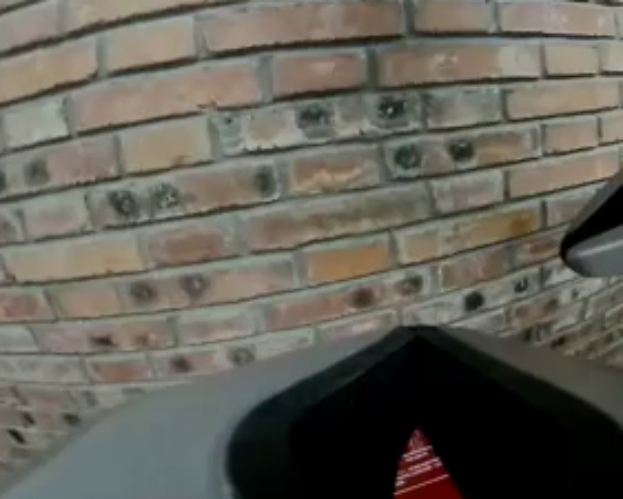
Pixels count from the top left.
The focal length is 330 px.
Based on this photo, what's the distance between the spot at pixel (462,242) and the spot at pixel (362,318)? [cm]
Answer: 18
Which of the two, the spot at pixel (462,242) or the spot at pixel (158,149), is further from the camera?
Answer: spot at pixel (462,242)
Which is nearer to the camera, would you say: the spot at pixel (264,116) or the spot at pixel (355,327)?
Answer: spot at pixel (264,116)
How far away does the spot at pixel (123,358) sit from the point where this was shot? [cm]
Answer: 50
